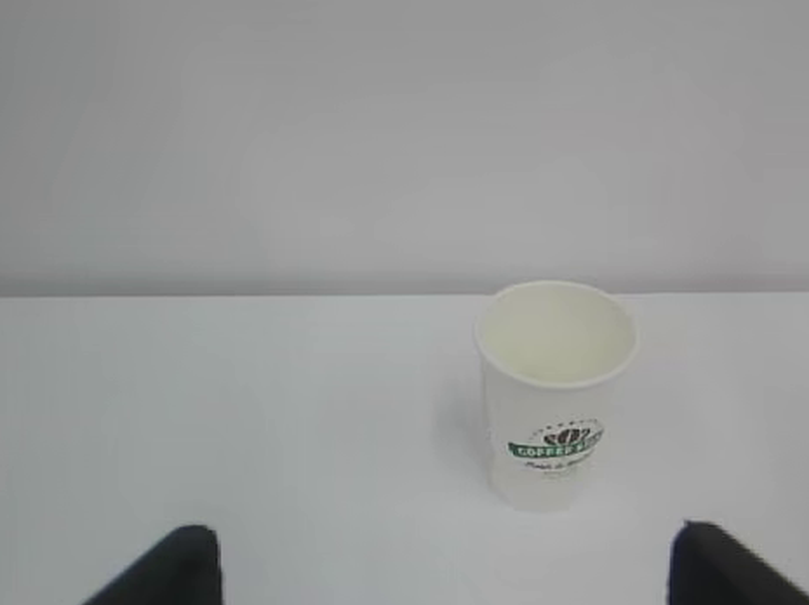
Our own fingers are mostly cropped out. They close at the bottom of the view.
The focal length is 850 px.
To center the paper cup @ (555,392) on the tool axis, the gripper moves 6 cm to the right and 10 cm down.
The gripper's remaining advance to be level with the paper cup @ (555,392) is 30 cm.
